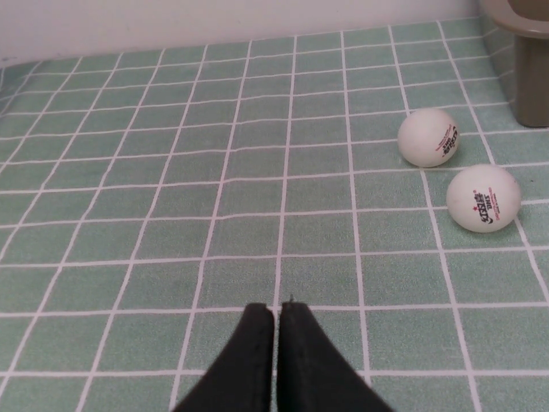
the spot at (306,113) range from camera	48.0 cm.
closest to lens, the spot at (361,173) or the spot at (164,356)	The spot at (164,356).
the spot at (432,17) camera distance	58.3 cm.
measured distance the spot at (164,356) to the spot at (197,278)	6.0 cm.
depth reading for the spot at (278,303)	32.5 cm.
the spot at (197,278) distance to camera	35.0 cm.
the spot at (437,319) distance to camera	30.0 cm.
